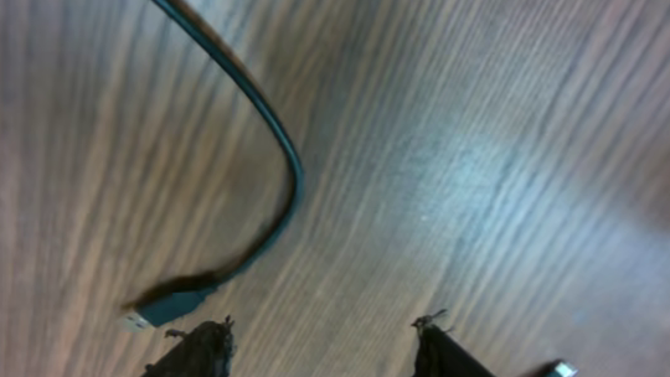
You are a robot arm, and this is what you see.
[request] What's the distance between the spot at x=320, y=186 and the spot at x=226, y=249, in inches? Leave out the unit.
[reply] 2.0
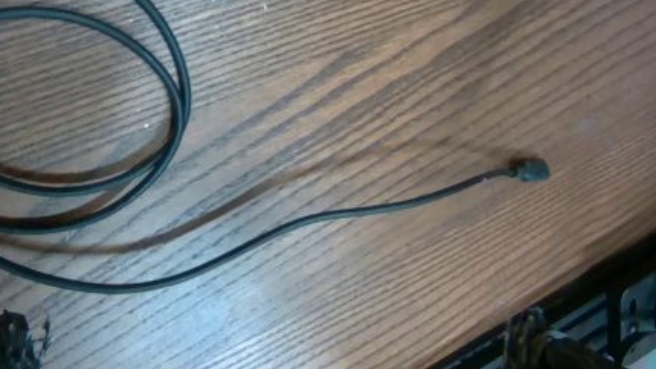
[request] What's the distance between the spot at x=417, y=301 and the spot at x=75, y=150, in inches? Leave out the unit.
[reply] 8.0
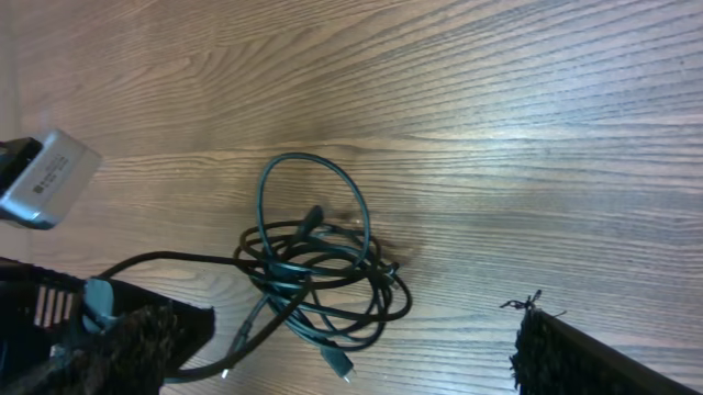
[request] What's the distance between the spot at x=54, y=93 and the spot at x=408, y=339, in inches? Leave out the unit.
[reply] 27.6
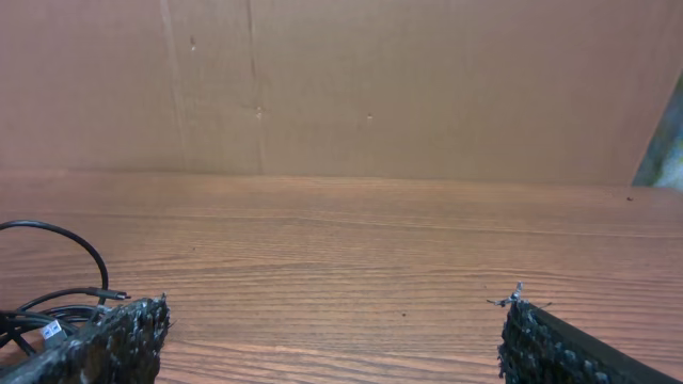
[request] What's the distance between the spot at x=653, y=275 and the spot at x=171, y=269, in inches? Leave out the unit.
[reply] 21.5
